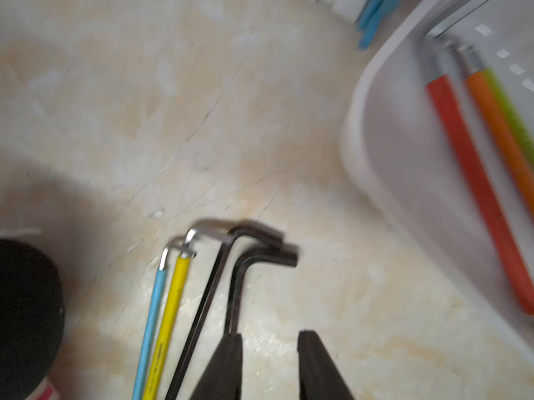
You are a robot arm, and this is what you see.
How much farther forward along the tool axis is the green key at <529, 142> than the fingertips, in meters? 0.137 m or so.
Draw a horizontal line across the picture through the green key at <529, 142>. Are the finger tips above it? No.
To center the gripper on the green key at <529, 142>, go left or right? Pretty sure it's right.
